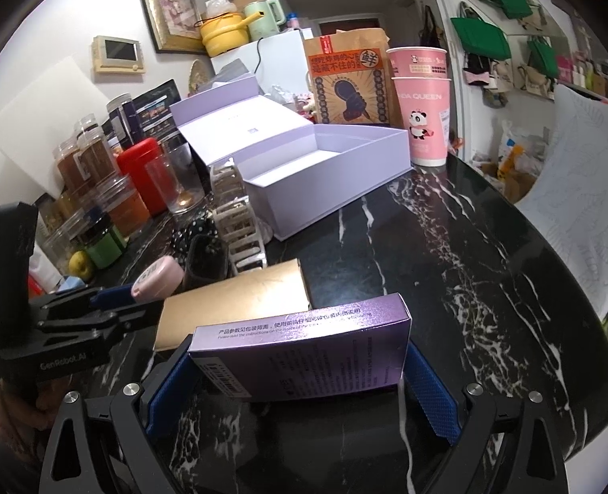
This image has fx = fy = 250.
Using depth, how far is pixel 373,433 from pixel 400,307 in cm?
6.9 centimeters

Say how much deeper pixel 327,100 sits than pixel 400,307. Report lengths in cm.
32.3 centimeters

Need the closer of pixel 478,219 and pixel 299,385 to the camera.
pixel 299,385

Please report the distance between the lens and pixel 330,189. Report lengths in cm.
25.3 centimeters

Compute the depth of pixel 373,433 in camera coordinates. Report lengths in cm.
9.3 centimeters

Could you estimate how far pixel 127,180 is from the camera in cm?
34.7 centimeters

